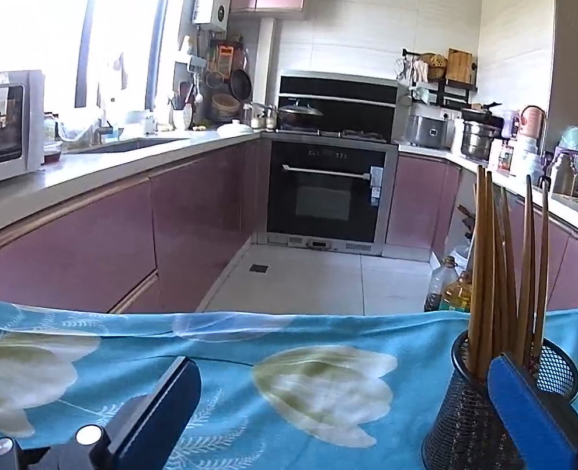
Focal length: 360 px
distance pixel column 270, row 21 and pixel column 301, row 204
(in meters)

1.50

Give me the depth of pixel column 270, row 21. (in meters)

2.48

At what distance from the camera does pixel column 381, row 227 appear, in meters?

2.38

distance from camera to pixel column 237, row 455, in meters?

0.22

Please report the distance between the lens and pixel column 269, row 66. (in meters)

2.62

